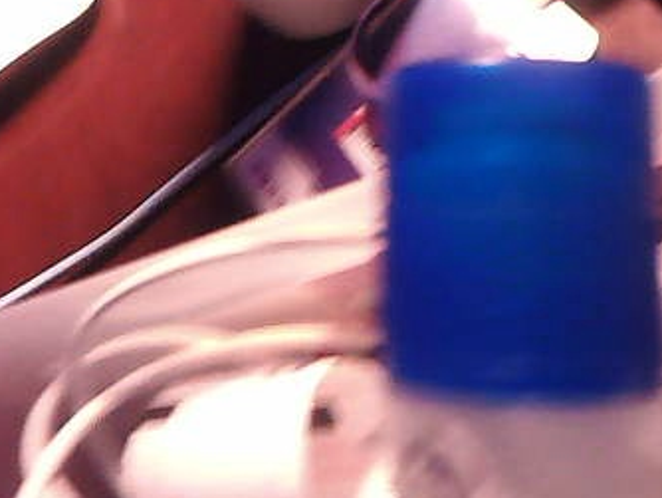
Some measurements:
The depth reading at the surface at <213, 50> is 31.7 centimetres.
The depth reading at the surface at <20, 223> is 33.9 centimetres.
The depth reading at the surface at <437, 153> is 10.7 centimetres.
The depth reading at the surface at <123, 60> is 34.0 centimetres.
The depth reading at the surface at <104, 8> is 35.7 centimetres.
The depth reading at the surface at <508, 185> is 10.2 centimetres.
